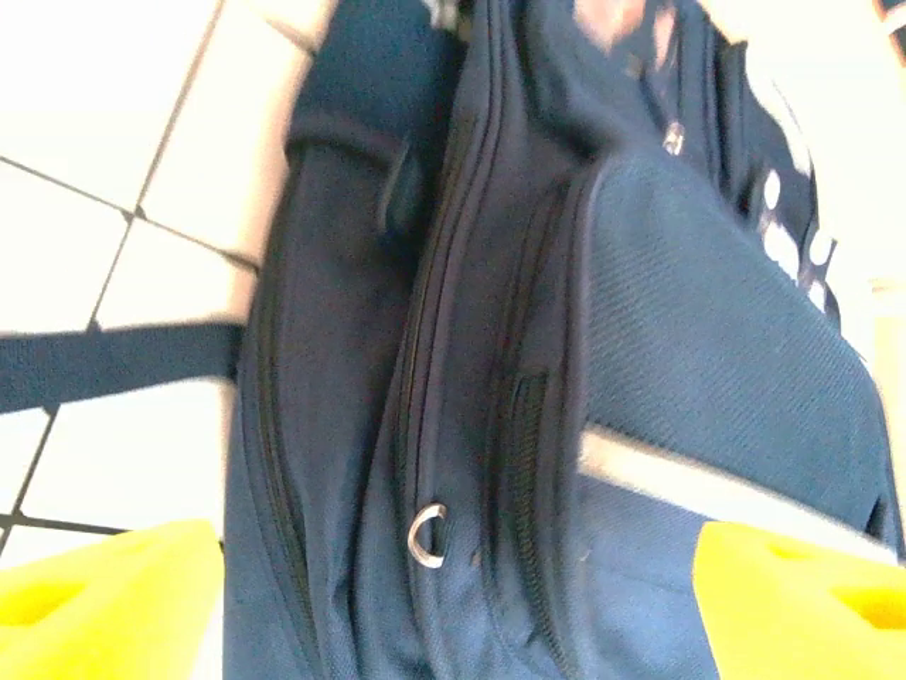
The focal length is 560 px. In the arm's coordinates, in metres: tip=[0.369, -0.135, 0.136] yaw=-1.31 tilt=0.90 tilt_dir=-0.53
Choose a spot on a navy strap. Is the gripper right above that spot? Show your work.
Navy strap: pixel (51, 369)
Spot straight below the gripper: (198, 478)
Gap right in the picture ≈ -0.044 m
Gap up in the picture ≈ 0.036 m
Picture right, in the arm's axes = (cos(yaw), sin(yaw)) = (cos(-1.31), sin(-1.31)) = (0.258, -0.966)
Picture up, in the arm's axes = (-sin(yaw), cos(yaw)) = (0.966, 0.258)
Move = gap right × picture right + gap up × picture up = -0.044 × (0.258, -0.966) + 0.036 × (0.966, 0.258) = (0.023, 0.052) m
Target = tip + move = (0.369, -0.135) + (0.023, 0.052) = (0.392, -0.083) m
Distance to move = √(0.023² + 0.052²) = 0.057 m
Lined up (within 0.02 m)? 0.057 ≥ 0.02, so no
